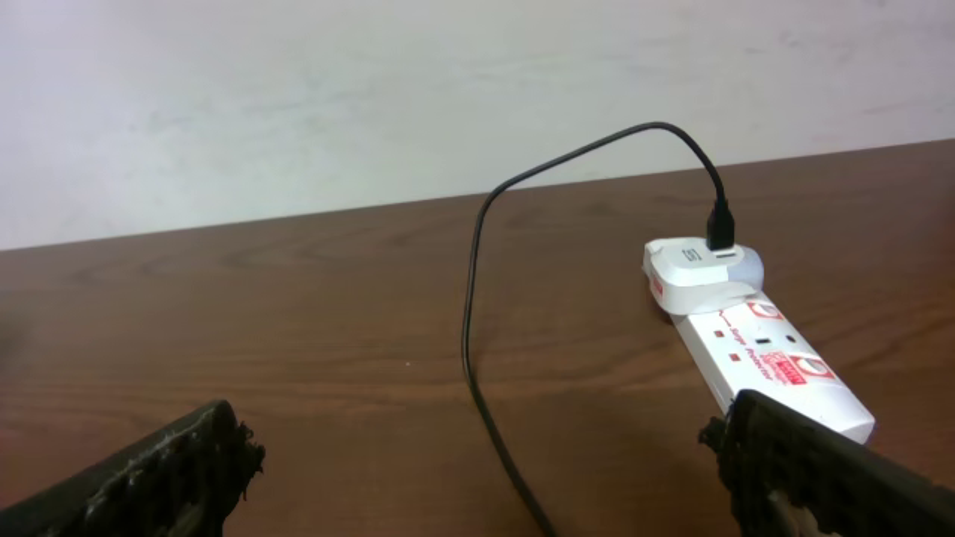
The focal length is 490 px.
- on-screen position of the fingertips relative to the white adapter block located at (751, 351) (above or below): below
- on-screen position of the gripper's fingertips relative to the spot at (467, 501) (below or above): above
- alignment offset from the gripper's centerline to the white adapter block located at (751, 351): right by 0.170 metres, down by 0.100 metres
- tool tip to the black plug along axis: 0.243 metres
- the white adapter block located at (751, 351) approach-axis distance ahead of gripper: 0.178 metres
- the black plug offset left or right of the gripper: right by 0.169 metres
